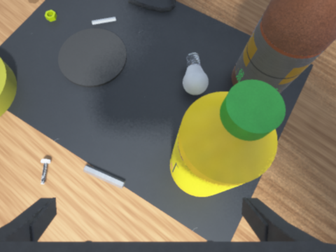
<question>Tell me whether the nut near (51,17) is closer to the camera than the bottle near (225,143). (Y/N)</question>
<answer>N</answer>
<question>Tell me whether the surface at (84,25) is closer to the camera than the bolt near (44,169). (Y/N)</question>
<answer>N</answer>
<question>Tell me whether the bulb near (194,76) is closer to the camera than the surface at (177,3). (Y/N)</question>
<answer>Y</answer>
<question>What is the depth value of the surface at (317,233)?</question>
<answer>265 mm</answer>
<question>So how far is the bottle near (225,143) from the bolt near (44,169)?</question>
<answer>206 mm</answer>
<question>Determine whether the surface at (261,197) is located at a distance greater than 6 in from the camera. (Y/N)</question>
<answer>Y</answer>
